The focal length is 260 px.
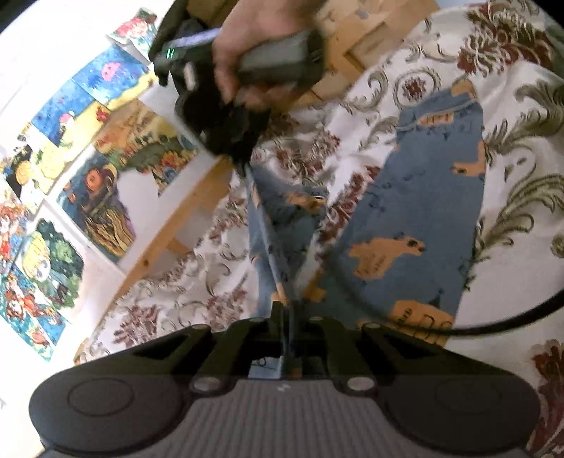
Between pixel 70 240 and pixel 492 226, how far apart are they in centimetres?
110.5

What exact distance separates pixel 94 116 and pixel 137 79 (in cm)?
23.6

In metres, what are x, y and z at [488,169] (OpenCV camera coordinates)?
(0.166, -0.061, 0.160)

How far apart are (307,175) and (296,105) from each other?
13.88 inches

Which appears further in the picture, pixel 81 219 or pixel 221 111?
pixel 81 219

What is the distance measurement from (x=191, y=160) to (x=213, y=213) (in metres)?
0.247

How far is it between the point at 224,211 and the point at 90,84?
0.891 metres

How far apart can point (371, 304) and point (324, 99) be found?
66.2 centimetres

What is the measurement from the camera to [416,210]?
20.5 cm

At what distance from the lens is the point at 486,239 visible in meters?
0.137

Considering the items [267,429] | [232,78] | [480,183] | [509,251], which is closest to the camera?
[267,429]

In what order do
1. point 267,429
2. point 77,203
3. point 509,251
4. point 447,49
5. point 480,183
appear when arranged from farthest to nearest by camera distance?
point 77,203 > point 447,49 > point 480,183 > point 509,251 > point 267,429

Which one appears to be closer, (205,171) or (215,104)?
(215,104)

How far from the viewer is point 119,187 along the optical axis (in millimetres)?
809

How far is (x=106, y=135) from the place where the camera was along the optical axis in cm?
77.5

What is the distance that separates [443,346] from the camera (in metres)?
0.124

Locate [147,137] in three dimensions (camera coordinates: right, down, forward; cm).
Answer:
(-53.0, -41.1, 84.5)

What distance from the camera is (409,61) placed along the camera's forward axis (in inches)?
10.87

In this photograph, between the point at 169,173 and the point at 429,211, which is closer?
the point at 429,211

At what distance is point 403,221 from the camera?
21.3 cm

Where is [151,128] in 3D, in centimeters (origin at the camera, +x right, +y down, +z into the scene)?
(-52.1, -45.2, 84.8)

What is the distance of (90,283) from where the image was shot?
756 mm

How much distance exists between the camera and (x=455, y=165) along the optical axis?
7.57 inches
